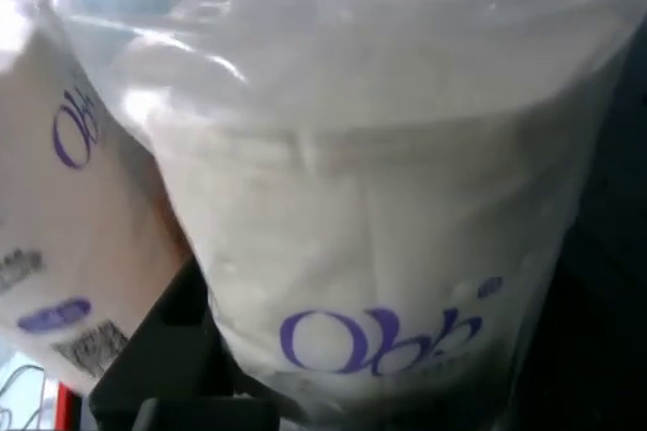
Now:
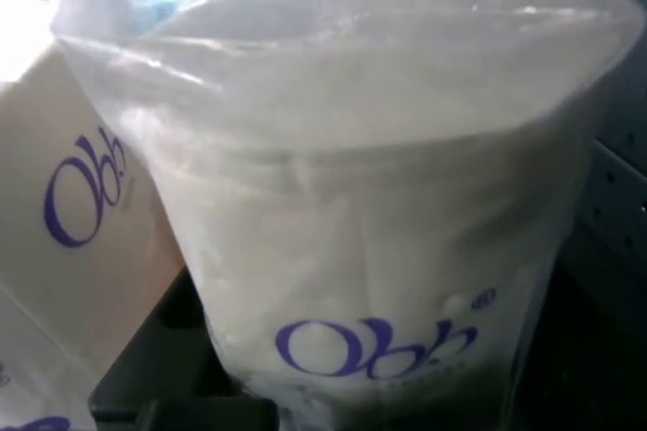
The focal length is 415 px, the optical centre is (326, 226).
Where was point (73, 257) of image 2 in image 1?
[76, 177]
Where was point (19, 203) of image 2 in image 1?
[37, 136]
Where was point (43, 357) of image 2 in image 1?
[67, 250]
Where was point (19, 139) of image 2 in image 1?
[30, 91]
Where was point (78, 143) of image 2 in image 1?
[65, 96]
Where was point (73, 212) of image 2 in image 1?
[70, 145]
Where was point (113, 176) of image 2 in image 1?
[91, 121]
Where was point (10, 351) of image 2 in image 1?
[45, 244]
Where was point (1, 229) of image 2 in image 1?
[29, 154]
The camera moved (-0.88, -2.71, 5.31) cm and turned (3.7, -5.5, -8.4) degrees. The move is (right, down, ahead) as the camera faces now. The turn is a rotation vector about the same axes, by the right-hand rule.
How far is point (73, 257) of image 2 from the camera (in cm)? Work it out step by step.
Match in image 1: (76, 177)
Lens distortion: small
Without the rotation = (76, 177) rotated by (-3.7, 5.5, 8.4) degrees = (136, 175)
Shift in y = 175 - 257 = -82 px
Pixels from centre = 175 - 226 = -51 px
Depth = (focal length × move down - pixels from centre × move ahead) / shift = (415 × (-2.71) - (-51) × 5.31) / (-82) = (-1124.65 - (-270.81)) / (-82) = -853.84 / (-82) = 10.4 cm
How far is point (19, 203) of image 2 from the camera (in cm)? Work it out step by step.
Match in image 1: (37, 136)
Lens distortion: small
Without the rotation = (37, 136) rotated by (-3.7, 5.5, 8.4) degrees = (109, 133)
Shift in x = 109 - 19 = 90 px
Pixels from centre = 109 - 326 = -217 px
Depth = (focal length × move right - pixels from centre × move ahead) / shift = (415 × (-0.88) - (-217) × 5.31) / 90 = (-365.2 - (-1152.27)) / 90 = 787.07 / 90 = 8.7 cm
